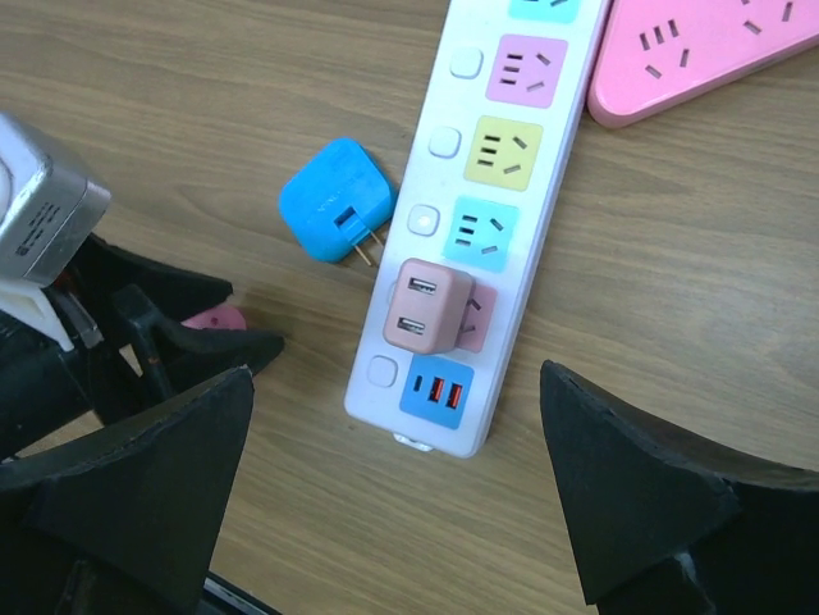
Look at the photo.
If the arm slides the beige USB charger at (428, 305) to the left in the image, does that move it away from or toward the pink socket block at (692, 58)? away from
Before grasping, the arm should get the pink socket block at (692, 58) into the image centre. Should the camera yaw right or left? right
